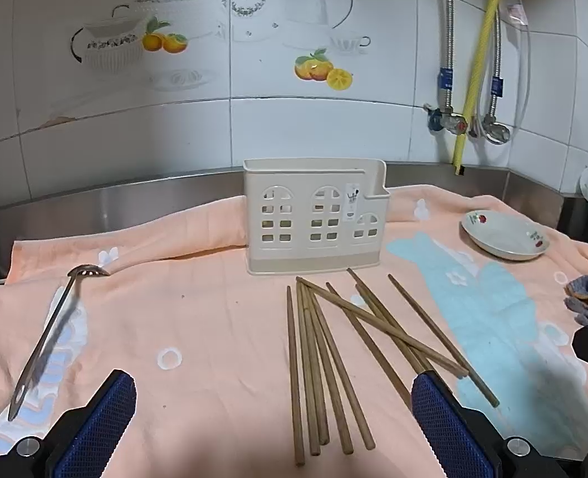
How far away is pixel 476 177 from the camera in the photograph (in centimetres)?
66.2

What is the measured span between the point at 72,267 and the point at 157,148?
220mm

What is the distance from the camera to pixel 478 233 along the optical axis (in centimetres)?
59.0

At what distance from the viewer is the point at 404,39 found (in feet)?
1.68

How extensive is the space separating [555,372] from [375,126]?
0.47 metres

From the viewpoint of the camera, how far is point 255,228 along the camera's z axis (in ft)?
1.40

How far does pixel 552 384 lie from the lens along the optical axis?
27.0 cm

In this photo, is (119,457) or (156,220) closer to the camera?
(119,457)

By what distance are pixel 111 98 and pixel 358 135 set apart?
39.9 cm

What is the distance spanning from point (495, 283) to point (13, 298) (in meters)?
0.66

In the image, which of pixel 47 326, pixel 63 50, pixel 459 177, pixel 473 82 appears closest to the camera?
pixel 47 326

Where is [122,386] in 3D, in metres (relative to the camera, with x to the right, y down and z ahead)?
(-0.053, 0.044, 0.088)

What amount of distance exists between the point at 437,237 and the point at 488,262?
0.357 ft

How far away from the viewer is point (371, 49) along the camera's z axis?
506 mm

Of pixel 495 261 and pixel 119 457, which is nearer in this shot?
pixel 119 457

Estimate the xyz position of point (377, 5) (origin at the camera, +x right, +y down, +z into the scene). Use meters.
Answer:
(0.145, -0.400, 0.473)

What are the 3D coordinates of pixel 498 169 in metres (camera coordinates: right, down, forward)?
(0.472, -0.173, 0.682)

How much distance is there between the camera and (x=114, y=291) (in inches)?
15.47

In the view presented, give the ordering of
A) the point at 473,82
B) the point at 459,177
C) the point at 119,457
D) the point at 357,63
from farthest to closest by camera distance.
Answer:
the point at 459,177 → the point at 473,82 → the point at 357,63 → the point at 119,457

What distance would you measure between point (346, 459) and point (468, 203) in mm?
578

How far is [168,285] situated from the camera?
41.5 cm

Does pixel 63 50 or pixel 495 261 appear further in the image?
pixel 495 261

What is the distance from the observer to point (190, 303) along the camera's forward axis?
1.260 feet
